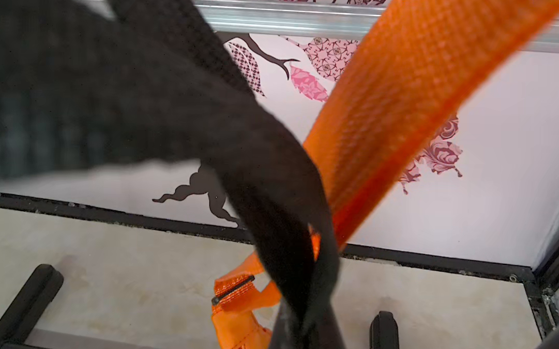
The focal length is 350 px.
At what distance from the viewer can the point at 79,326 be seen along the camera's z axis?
61.4 centimetres

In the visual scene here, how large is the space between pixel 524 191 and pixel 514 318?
0.189m

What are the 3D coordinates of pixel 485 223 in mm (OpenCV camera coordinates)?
(361, 78, 600)

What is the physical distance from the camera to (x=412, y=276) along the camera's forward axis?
62.3 cm

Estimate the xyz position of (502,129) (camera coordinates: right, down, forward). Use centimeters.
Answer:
(32.0, -6.1, 47.0)

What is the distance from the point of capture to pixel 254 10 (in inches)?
15.85

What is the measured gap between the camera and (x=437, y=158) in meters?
0.533

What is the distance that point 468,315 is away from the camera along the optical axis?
57.6cm

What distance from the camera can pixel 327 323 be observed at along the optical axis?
84mm

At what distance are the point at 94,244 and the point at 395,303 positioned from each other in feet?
1.805

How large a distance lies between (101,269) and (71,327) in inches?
3.54

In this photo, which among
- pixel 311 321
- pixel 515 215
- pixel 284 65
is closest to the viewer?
pixel 311 321

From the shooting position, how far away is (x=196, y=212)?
730 millimetres

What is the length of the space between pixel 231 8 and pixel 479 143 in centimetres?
39.8

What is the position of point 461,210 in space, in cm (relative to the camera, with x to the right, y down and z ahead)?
(31.5, 5.5, 59.4)

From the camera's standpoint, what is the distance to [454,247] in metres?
0.654

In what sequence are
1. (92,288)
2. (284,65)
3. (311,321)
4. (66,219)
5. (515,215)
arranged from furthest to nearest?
(66,219) > (92,288) > (515,215) > (284,65) > (311,321)

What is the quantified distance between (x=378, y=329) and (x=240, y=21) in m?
0.453

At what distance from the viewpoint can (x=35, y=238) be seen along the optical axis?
72.2 centimetres

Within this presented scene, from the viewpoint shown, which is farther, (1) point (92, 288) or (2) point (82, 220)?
(2) point (82, 220)

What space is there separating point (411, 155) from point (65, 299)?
0.704 metres

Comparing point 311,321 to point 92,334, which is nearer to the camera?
point 311,321

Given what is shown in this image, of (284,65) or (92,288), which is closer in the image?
(284,65)
